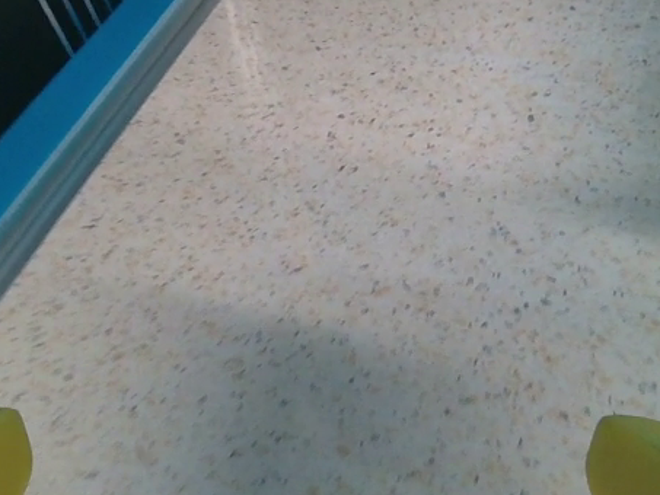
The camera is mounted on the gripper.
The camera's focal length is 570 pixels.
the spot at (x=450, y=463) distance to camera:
20.0 centimetres
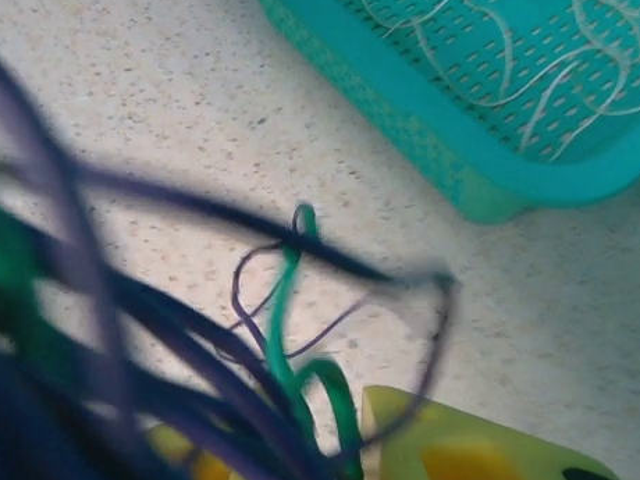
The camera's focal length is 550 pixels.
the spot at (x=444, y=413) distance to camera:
8.1 centimetres
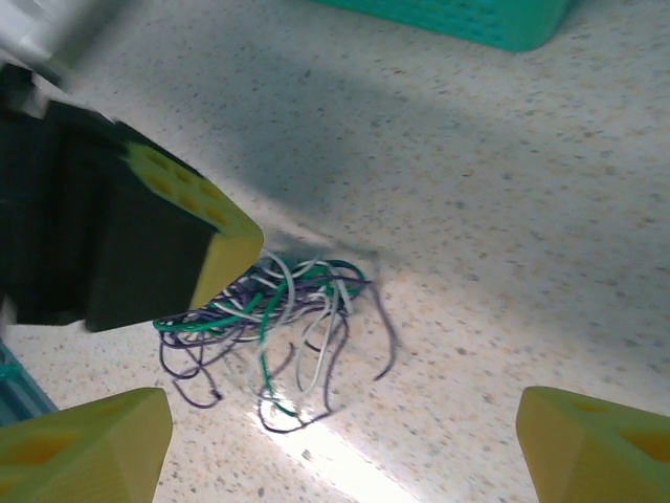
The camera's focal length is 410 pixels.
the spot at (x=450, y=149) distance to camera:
22.0 centimetres
